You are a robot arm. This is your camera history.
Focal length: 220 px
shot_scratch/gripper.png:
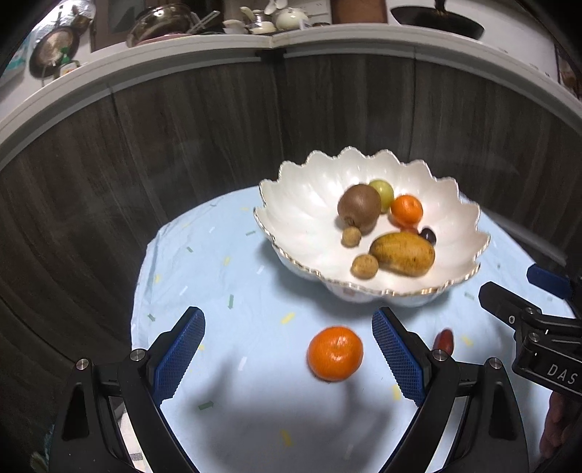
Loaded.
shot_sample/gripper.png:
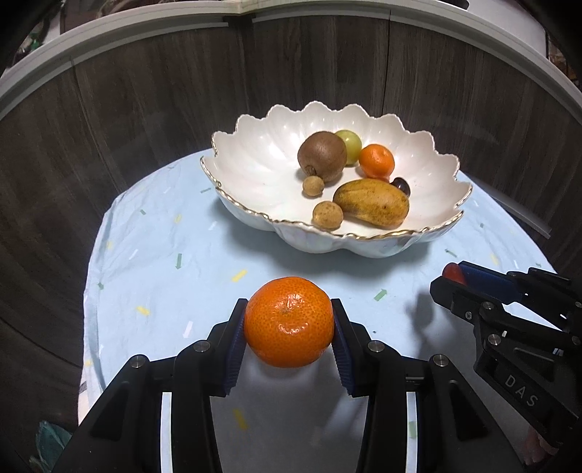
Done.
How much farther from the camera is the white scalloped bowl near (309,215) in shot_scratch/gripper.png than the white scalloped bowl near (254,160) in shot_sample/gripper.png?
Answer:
47 millimeters
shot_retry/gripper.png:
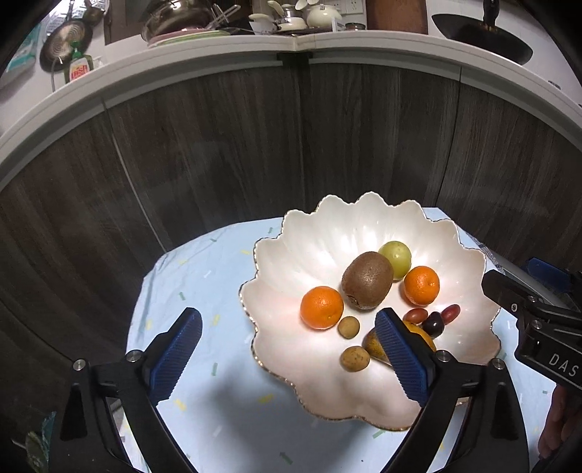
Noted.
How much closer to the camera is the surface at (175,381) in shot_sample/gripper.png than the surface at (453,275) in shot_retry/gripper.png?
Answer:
179 millimeters
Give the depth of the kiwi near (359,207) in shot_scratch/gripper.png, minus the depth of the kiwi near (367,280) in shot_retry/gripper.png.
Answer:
37 millimeters
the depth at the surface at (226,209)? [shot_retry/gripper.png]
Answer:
About 505 millimeters
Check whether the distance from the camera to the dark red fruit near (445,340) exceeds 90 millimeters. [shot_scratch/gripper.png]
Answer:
Yes
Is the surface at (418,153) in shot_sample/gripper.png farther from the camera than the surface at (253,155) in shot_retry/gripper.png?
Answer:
No
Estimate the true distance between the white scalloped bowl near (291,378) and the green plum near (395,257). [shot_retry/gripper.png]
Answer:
About 179 millimeters
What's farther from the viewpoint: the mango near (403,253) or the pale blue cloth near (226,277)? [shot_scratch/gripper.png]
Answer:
The pale blue cloth
